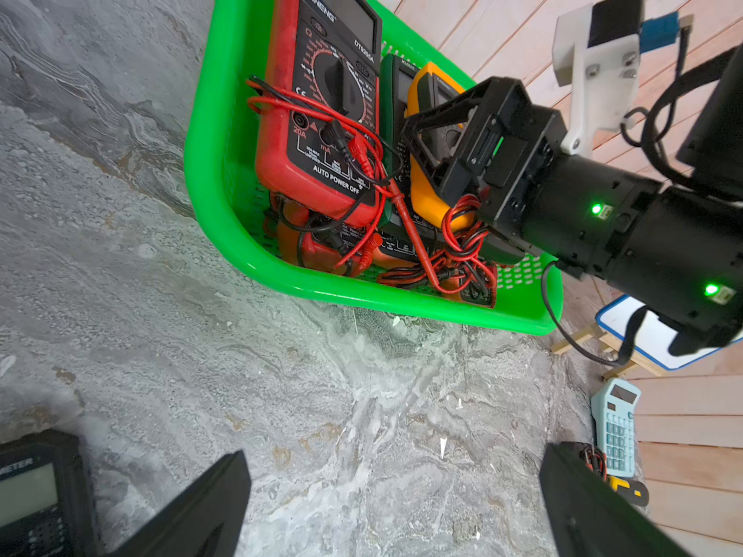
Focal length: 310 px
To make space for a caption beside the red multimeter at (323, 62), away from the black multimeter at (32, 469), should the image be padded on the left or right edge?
right
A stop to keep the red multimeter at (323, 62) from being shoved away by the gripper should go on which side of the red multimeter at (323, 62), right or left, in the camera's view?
left
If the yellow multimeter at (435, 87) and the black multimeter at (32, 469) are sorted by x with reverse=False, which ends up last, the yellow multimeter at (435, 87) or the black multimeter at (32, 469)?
the yellow multimeter
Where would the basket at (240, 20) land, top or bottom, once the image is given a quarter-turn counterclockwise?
bottom
